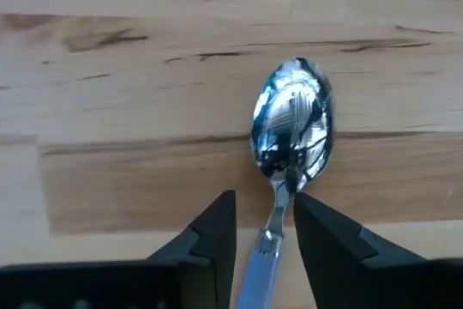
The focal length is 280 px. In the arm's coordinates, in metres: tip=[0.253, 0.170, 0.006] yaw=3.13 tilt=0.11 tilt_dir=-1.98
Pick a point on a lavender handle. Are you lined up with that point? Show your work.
Lavender handle: pixel (259, 276)
Going straight down, the gripper lands at: (273, 202)
Gap right in the image ≈ -0.005 m
Gap up in the image ≈ -0.036 m
Image right, in the arm's axes = (cos(yaw), sin(yaw)) = (cos(3.13), sin(3.13)) = (-1.000, 0.012)
Image up, in the arm's axes = (-sin(yaw), cos(yaw)) = (-0.012, -1.000)
Move = gap right · image right + gap up · image up = -0.005 · (-1.000, 0.012) + (-0.036) · (-0.012, -1.000) = (0.005, 0.036) m
Target = tip + move = (0.253, 0.170) + (0.005, 0.036) = (0.258, 0.206) m
Distance to move = √(0.005² + 0.036²) = 0.036 m
Lined up (within 0.02 m)? 0.036 ≥ 0.02, so no
